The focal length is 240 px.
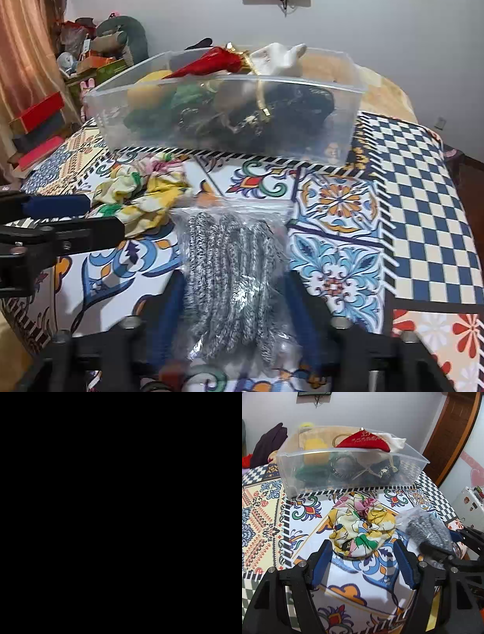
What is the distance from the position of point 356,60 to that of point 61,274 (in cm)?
167.9

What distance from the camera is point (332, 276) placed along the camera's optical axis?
4.95 inches

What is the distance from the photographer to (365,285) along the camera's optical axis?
11.9 centimetres

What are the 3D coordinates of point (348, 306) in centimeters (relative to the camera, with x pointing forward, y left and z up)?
(11.2, -5.8, -5.8)

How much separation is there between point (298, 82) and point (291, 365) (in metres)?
0.166

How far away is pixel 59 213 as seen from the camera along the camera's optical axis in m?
0.150

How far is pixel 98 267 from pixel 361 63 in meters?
1.664

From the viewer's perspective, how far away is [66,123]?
95.2 centimetres

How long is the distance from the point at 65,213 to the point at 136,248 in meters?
0.074

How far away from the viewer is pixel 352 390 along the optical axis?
42 millimetres

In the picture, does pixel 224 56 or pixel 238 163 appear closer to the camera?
pixel 224 56

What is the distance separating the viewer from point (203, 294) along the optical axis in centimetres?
11.2

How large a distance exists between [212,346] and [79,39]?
85.89 inches

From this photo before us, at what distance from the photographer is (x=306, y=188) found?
177 mm

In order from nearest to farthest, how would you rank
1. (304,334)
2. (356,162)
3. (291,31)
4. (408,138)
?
(304,334) < (356,162) < (408,138) < (291,31)

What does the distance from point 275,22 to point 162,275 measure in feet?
5.262

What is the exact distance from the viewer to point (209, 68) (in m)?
0.158

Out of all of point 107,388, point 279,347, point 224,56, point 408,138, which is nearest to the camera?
point 107,388

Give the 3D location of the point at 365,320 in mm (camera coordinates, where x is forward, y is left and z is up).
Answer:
(104, -67, -64)

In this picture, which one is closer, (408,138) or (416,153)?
(416,153)

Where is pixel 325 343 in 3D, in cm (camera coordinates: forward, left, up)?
(6.4, -2.8, -4.7)

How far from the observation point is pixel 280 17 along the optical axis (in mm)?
1188

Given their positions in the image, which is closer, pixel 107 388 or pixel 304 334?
pixel 107 388
